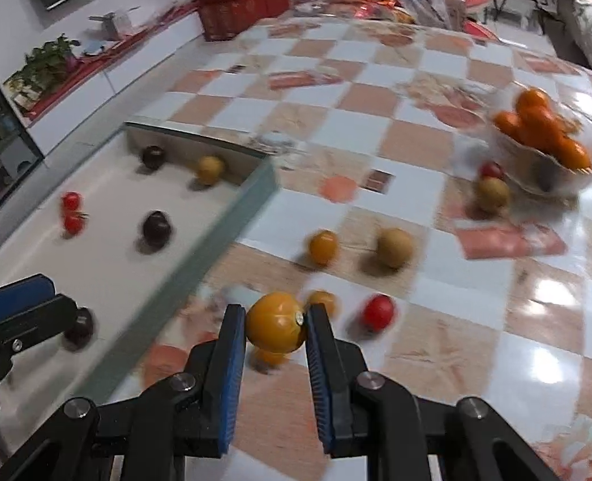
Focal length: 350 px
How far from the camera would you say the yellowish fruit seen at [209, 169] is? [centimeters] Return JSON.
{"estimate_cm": 28.6}
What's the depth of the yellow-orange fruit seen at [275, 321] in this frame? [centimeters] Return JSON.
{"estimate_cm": 11.1}
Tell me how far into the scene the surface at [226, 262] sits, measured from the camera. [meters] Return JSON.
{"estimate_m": 0.250}
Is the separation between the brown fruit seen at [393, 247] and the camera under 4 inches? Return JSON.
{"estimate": false}
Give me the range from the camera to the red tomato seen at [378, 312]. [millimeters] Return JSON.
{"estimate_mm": 190}
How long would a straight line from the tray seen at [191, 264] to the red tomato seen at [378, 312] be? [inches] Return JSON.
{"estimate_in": 4.7}
